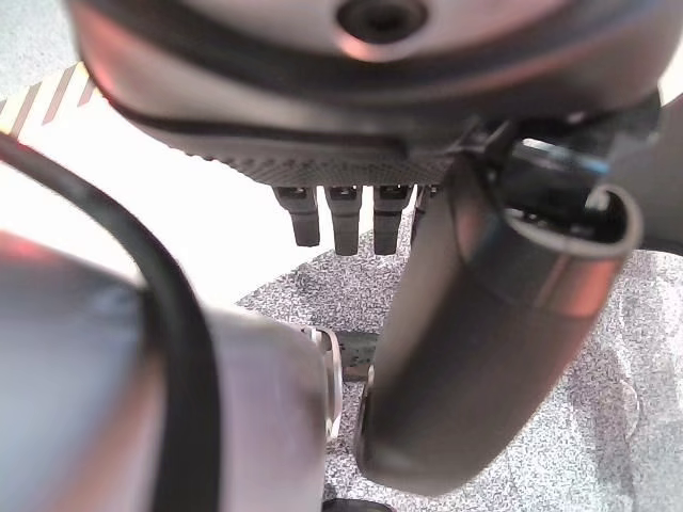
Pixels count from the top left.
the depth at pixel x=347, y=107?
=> Around 5.4 cm.
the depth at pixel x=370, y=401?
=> Around 9.9 cm.
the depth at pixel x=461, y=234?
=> Around 6.2 cm.
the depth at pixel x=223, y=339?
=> Around 10.1 cm.
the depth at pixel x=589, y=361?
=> Around 52.2 cm.
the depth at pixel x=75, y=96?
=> Around 52.6 cm.
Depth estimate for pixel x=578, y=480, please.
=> 49.3 cm or so.
